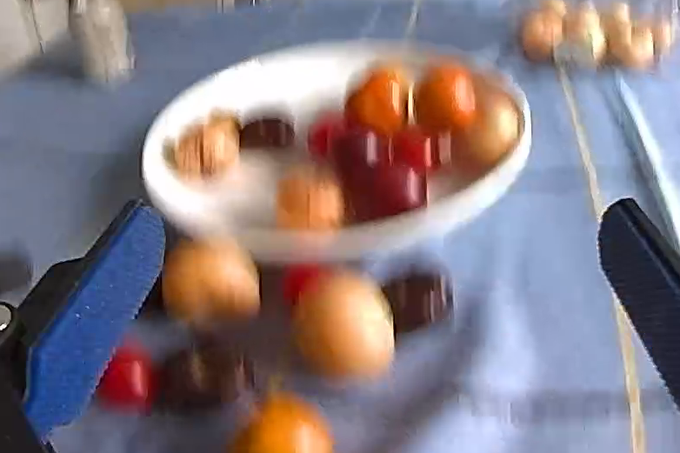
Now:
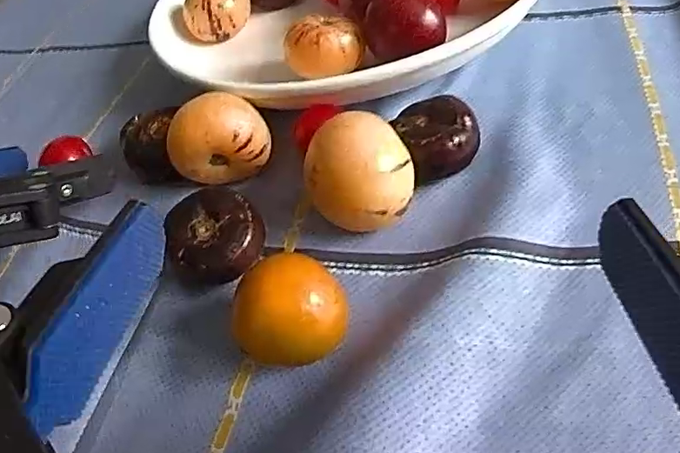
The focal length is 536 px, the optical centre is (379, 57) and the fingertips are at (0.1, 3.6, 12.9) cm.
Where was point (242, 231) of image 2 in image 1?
[234, 378]
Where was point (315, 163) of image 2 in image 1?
[303, 318]
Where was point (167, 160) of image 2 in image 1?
[160, 298]
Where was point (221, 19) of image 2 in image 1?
[213, 160]
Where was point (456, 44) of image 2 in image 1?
[435, 209]
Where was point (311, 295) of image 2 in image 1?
[300, 427]
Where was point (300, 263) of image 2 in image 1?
[289, 400]
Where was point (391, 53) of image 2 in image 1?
[374, 212]
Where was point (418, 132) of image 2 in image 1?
[399, 293]
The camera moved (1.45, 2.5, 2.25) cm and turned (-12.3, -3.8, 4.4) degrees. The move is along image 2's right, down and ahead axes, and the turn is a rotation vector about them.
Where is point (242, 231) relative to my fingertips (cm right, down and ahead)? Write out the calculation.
In image 1: (234, 378)
Lens distortion: too large to triangulate
Depth: about 19.4 cm
Right of the camera: about -5.3 cm
Down from the camera: about 6.7 cm
Offset = (right, down, depth) - fingertips = (-5.3, 6.7, 19.4) - (0.1, 3.6, 12.9) = (-5.4, 3.1, 6.5) cm
Between the fingers? no
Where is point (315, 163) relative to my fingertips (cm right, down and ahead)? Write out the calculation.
In image 1: (303, 318)
Lens distortion: too large to triangulate
Depth: about 19.6 cm
Right of the camera = (x - centre x) * depth / focal length = (315 - 379) * 19.6 / 536 = -2.3 cm
Down from the camera = (y - centre y) * depth / focal length = (163 - 57) * 19.6 / 536 = 3.9 cm
Offset = (right, down, depth) - fingertips = (-2.3, 3.9, 19.6) - (0.1, 3.6, 12.9) = (-2.4, 0.3, 6.7) cm
Between the fingers? no
